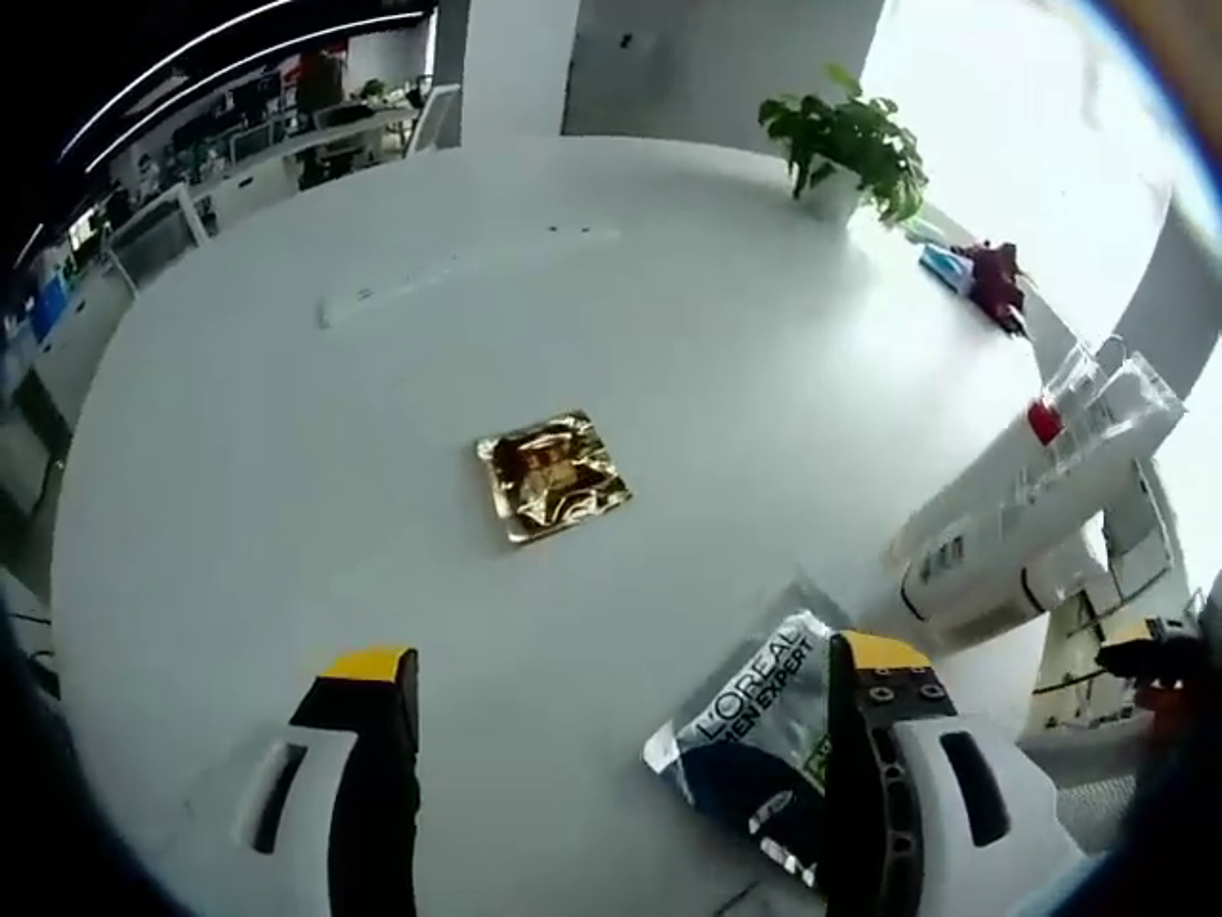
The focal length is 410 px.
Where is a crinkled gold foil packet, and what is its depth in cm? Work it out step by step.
Location: (554, 476)
Opposite edges: (492, 495), (605, 453)
Size in the image = √((605 - 492)² + (495 - 453)²) = 121 px
Actual size ≈ 6.2 cm
Distance from the camera = focal length × actual size / size in the image = 410 × 6.2 / 121 = 21.0 cm
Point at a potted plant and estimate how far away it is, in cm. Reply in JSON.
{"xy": [850, 153], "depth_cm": 49.8}
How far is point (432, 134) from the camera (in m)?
1.15
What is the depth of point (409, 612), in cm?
15.0
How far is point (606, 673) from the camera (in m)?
0.15
